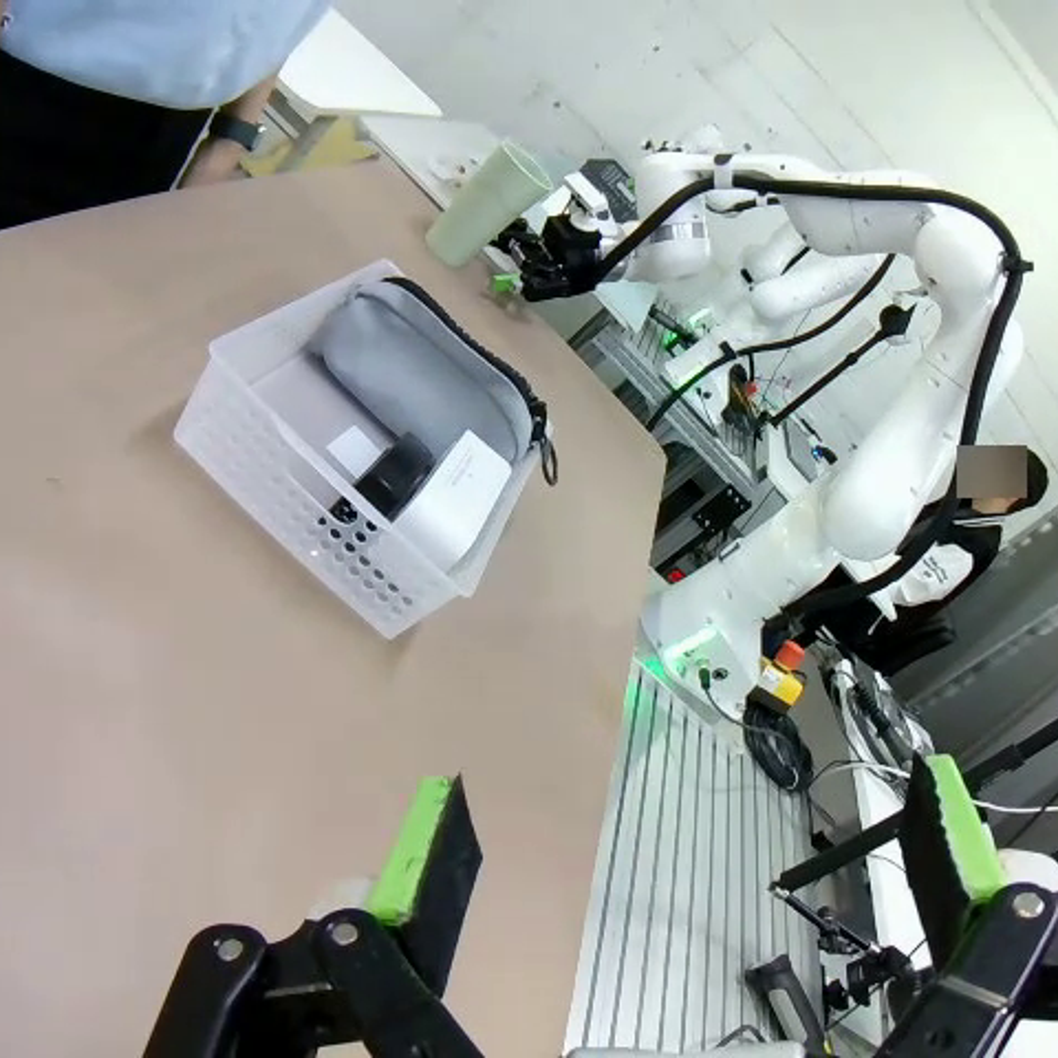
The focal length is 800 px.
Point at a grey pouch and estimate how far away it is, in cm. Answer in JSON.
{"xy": [391, 342], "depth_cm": 60.0}
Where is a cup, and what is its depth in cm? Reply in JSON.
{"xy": [508, 186], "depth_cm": 88.9}
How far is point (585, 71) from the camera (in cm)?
287.8
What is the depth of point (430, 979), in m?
0.106
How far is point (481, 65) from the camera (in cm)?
290.0
